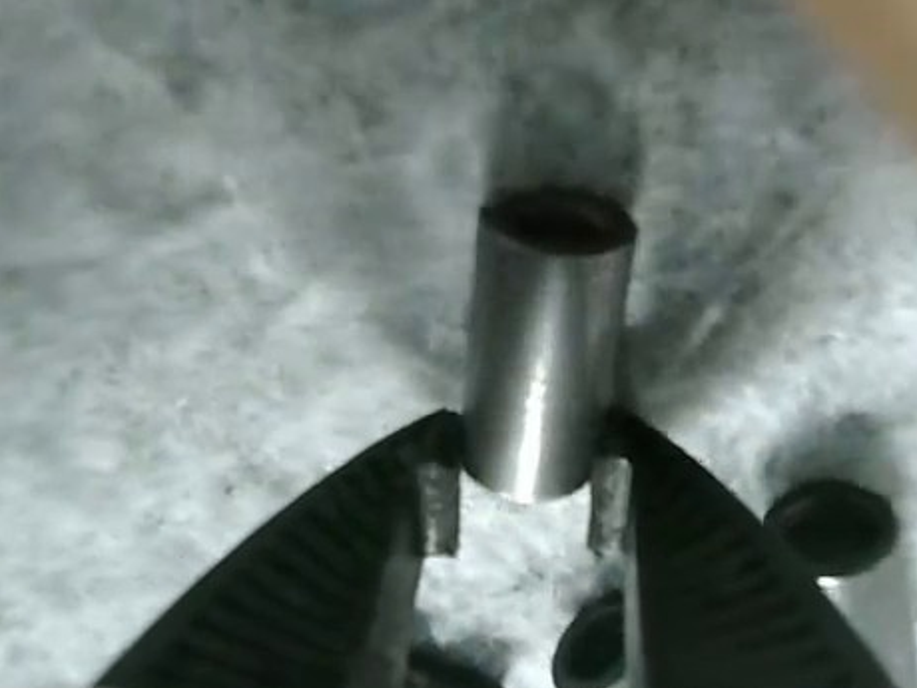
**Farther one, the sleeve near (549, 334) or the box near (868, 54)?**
The sleeve.

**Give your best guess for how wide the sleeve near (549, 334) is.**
1.8cm.

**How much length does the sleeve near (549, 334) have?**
3.8cm.

